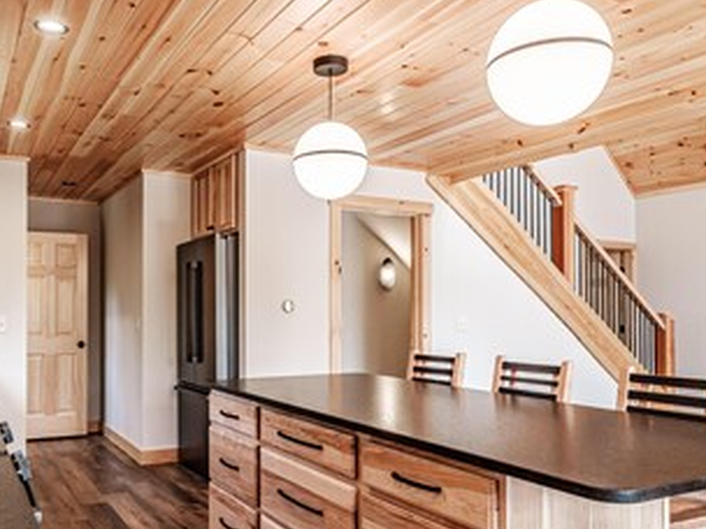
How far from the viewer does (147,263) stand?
5.67 meters

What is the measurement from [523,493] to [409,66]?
96.9 inches

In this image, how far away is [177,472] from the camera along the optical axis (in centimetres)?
525

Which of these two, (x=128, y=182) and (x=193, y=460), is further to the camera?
(x=128, y=182)

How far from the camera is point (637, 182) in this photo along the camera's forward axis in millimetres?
8311

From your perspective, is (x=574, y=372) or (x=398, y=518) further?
(x=574, y=372)

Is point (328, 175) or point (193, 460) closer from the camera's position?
point (328, 175)

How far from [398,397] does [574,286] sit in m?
4.22

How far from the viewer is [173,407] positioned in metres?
5.69

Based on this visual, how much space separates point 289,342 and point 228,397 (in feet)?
6.35

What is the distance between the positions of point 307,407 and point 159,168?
12.4 ft

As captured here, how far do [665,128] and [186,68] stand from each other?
3447 millimetres

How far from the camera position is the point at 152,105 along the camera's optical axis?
408 cm

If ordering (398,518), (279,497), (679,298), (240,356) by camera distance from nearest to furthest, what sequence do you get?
(398,518)
(279,497)
(240,356)
(679,298)

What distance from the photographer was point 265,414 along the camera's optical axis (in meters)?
2.84

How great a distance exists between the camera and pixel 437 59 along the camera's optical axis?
352 cm

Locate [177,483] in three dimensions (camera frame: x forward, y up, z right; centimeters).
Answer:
(489, -161, -129)

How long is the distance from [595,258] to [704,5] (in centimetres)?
406

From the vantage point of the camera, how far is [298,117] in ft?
14.7

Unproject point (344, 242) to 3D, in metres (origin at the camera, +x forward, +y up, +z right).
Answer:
(7.11, 0.21, -0.12)

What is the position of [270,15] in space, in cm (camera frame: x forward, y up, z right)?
(294, 104, -36)

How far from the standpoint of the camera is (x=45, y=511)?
13.5 feet

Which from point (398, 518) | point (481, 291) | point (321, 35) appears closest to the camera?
point (398, 518)
